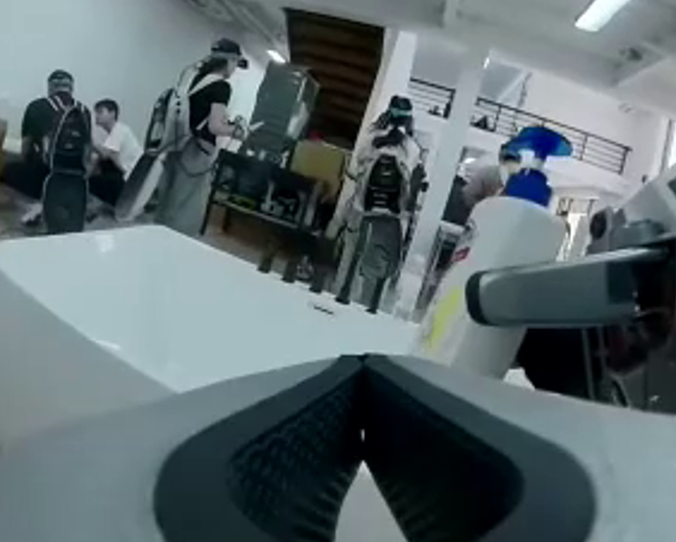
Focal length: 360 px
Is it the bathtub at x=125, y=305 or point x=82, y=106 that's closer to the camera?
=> The bathtub at x=125, y=305.
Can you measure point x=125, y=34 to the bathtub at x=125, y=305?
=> ~405.3 cm.
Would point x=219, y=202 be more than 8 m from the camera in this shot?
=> Nope.
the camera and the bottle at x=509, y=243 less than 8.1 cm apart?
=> Nope.
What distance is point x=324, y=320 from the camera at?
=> ~116.3 cm.
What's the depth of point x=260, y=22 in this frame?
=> ~411.9 cm.
